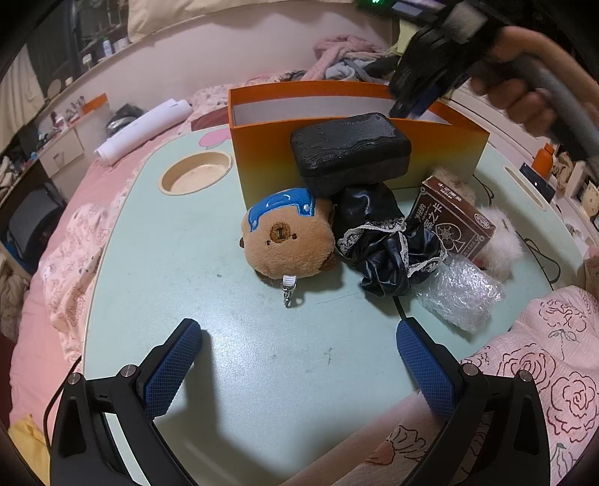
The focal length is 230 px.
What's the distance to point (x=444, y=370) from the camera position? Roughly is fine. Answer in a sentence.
The depth at point (x=444, y=370) is 0.06 m.
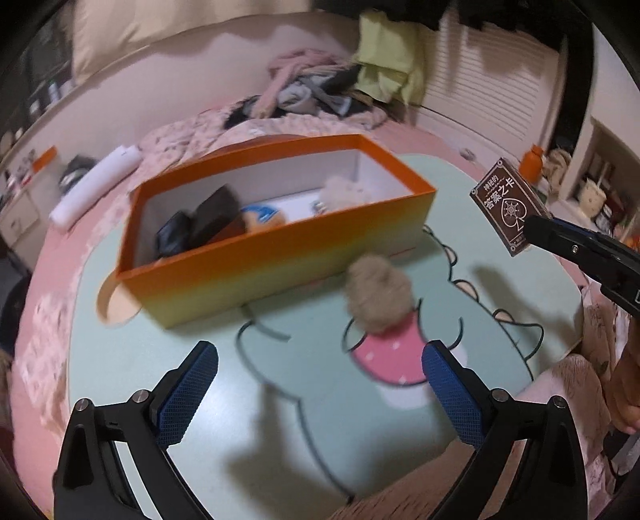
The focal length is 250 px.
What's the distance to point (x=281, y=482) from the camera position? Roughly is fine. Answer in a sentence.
The depth at point (x=281, y=482) is 0.11 m.
